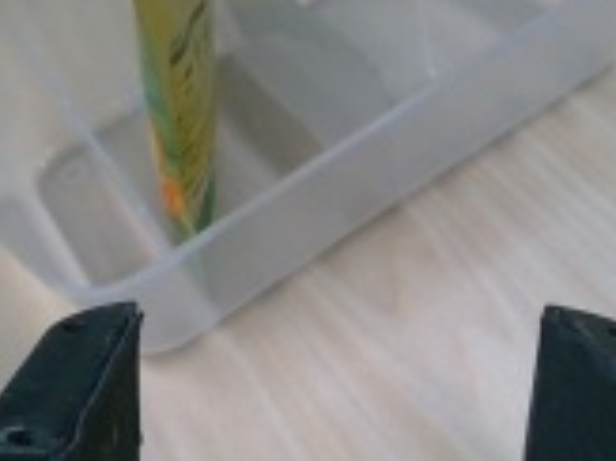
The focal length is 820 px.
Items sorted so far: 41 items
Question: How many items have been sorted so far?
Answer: 41 items

Question: Distance from camera: which is greater, the spot at <171, 43> or the spot at <217, 372>? Use a full sentence.
Answer: Comparing how far the spot at <171, 43> and the spot at <217, 372> are from the camera, the farther is the spot at <217, 372>.

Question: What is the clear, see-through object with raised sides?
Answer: It is a clear plastic container.

Question: Work out how far the spot at <602, 338> is from the camera's viewpoint. Give it in centimetres. Use a full sentence.
Answer: The camera sees the spot at <602, 338> at a depth of 9.2 cm.

Question: How far from the camera would you say the spot at <228, 247> is, in centimetres? Use a full sentence.
Answer: Looking through the camera, the spot at <228, 247> is about 24.4 cm away.

Question: What's the depth of the point @ <171, 20> in this frame, in centimetres? Use a full sentence.
Answer: Along the camera's viewing axis, the point @ <171, 20> is 20.8 cm out.

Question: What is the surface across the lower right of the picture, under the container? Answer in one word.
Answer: Table

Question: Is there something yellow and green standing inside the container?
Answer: Yes, a yellow and green item is standing inside it.

